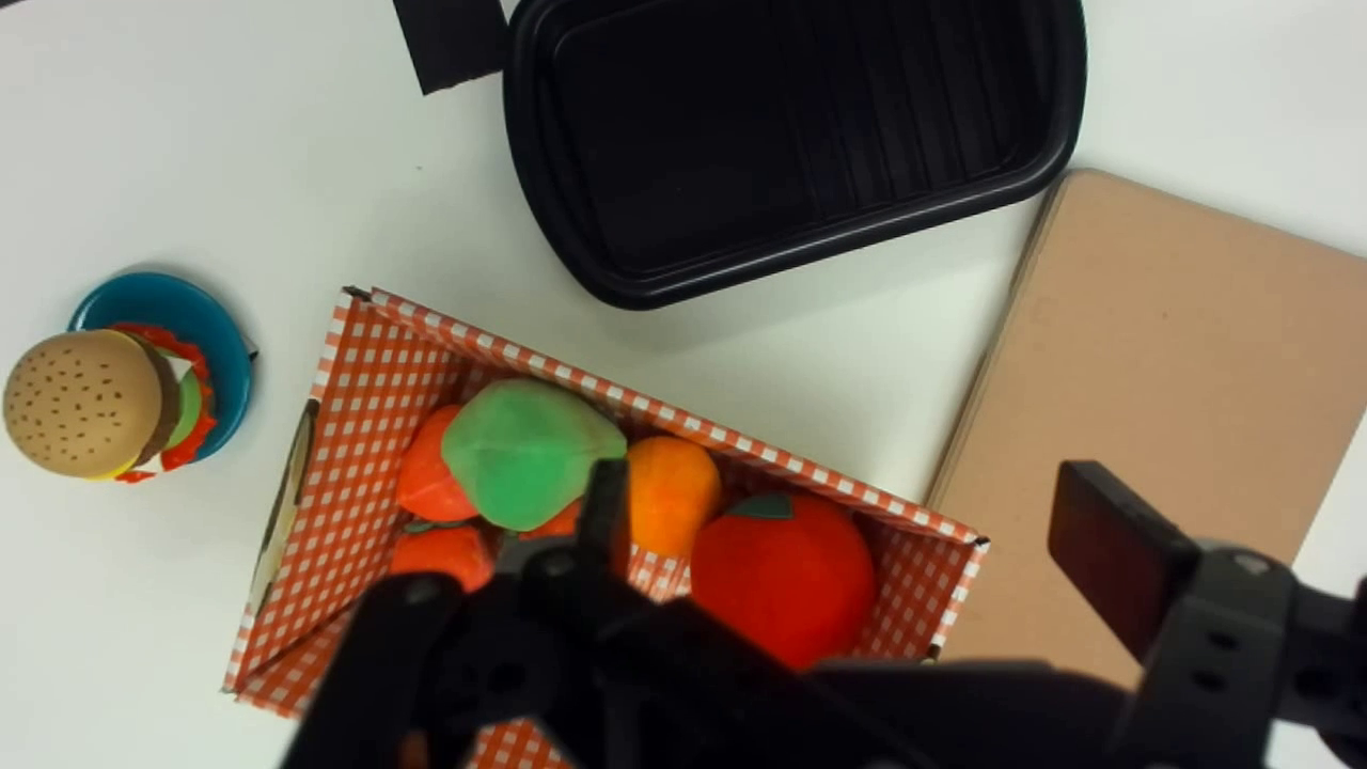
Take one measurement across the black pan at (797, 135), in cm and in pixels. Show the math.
True span ≈ 25.0 cm
Opposite edges: (513, 154), (1070, 154)
Span in the image = 1070 - 513 = 557 px
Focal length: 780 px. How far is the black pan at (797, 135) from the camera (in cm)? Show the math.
Distance = focal length * true span / span in the image = 780 * 25.0 / 557 = 35.0 cm
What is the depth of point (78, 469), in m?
0.349
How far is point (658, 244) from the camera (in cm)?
38.6
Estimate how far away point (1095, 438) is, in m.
0.377
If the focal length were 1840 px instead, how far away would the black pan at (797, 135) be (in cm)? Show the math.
Distance = focal length * true span / span in the image = 1840 * 25.0 / 557 = 82.6 cm
